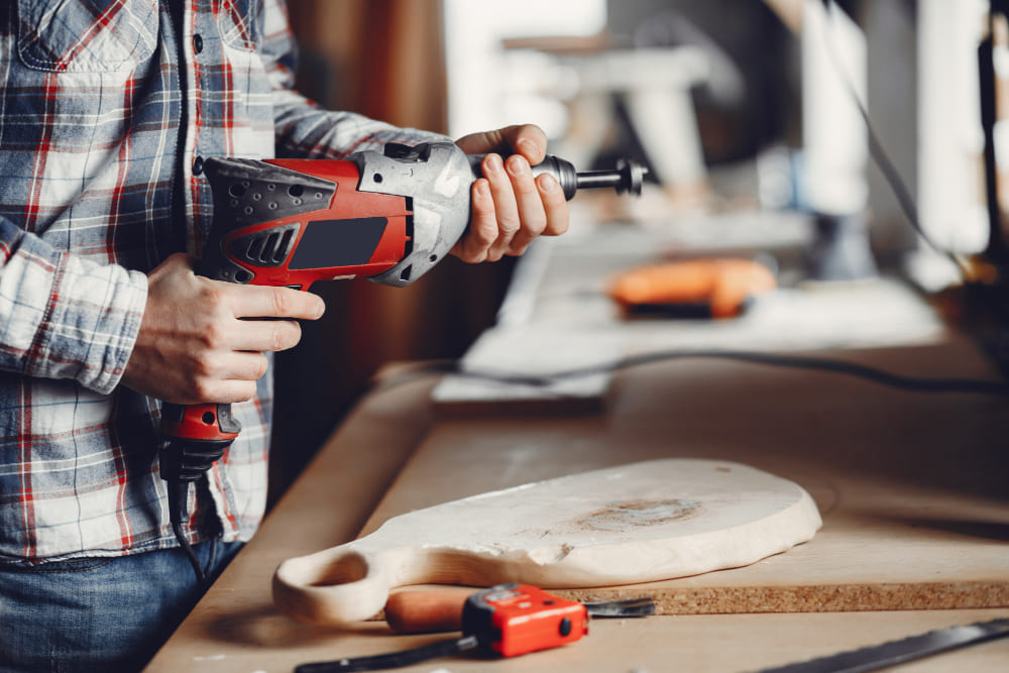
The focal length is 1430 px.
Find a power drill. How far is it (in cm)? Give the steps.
Position in the image: (333, 243)
Opposite edges: (163, 405), (636, 162)
Apparent size = sqrt((636 - 163)^2 + (405 - 162)^2) = 532 px
Physical size ≈ 37.4 cm
Distance from the camera = focal length * physical size / apparent size = 1430 * 37.4 / 532 = 100.5 cm
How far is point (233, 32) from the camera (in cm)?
111.5
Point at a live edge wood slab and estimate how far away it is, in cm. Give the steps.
Position in the image: (560, 535)
Opposite edges: (273, 579), (810, 498)
Apparent size = sqrt((810 - 273)^2 + (579 - 498)^2) = 543 px
Physical size ≈ 35.6 cm
Distance from the camera = focal length * physical size / apparent size = 1430 * 35.6 / 543 = 93.8 cm
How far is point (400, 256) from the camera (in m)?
1.04
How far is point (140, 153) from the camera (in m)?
1.06
